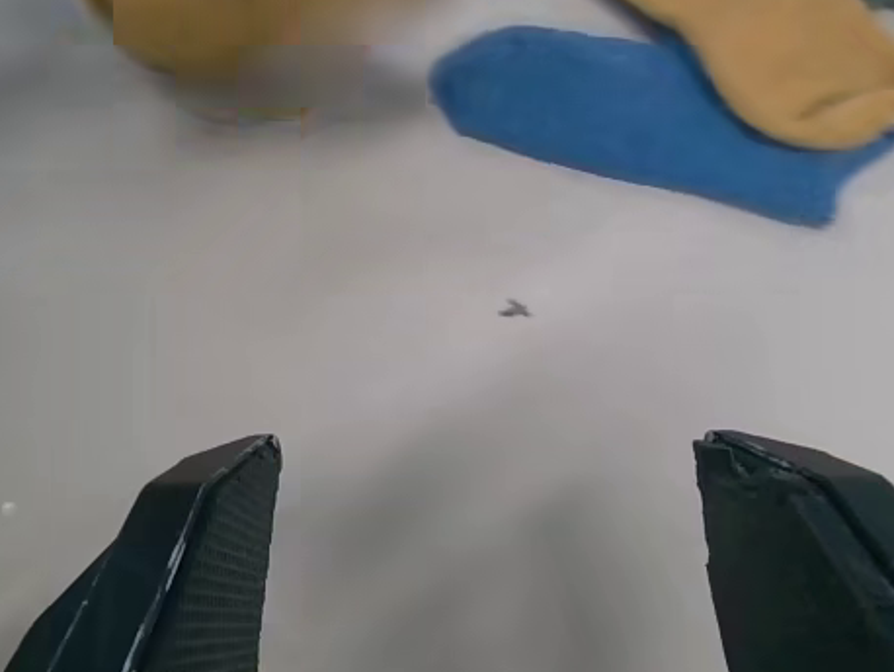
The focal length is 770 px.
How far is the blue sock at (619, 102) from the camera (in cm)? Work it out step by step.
Real span ≈ 15.8 cm
Opposite edges: (442, 58), (866, 164)
Apparent span = sqrt((866 - 442)^2 + (164 - 58)^2) = 437 px
Depth = focal length * real span / apparent span = 770 * 15.8 / 437 = 27.8 cm
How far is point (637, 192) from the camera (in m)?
0.258
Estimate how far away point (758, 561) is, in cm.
8.0
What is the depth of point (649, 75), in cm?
27.9
